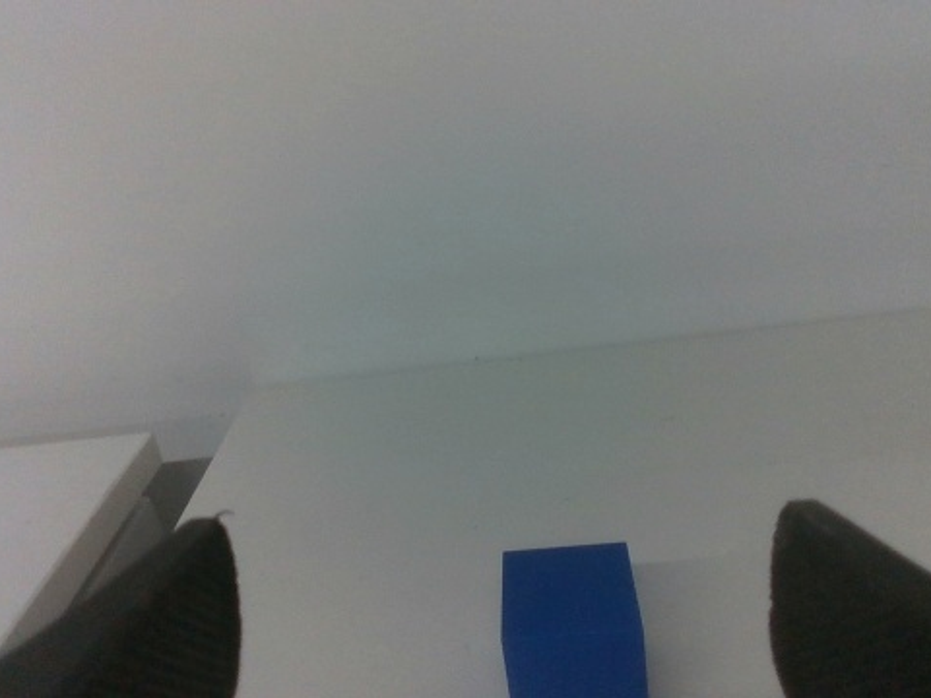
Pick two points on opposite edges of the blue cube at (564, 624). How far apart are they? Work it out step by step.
True span ~ 5.1 cm
Edge pixels: (500, 629), (641, 619)
Span in pixels = sqrt((641 - 500)**2 + (629 - 619)**2) = 141 px
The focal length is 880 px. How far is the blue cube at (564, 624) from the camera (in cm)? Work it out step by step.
Depth = focal length * true span / span in pixels = 880 * 5.1 / 141 = 31.8 cm
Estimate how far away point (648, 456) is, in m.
0.497
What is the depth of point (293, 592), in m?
0.431
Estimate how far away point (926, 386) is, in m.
0.526
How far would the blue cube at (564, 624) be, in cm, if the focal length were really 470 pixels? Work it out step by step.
Depth = focal length * true span / span in pixels = 470 * 5.1 / 141 = 17.0 cm
